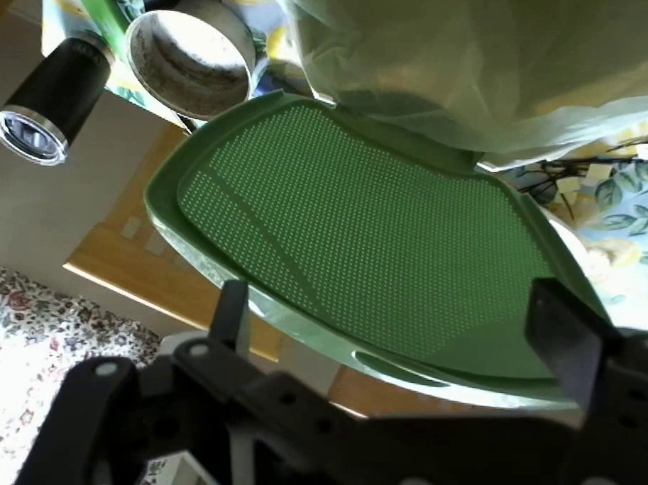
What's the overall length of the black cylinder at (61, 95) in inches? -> 7.0
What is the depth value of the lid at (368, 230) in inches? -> 12.4
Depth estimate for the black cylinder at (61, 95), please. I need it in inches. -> 25.2
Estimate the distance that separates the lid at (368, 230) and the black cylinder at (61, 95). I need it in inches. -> 19.5
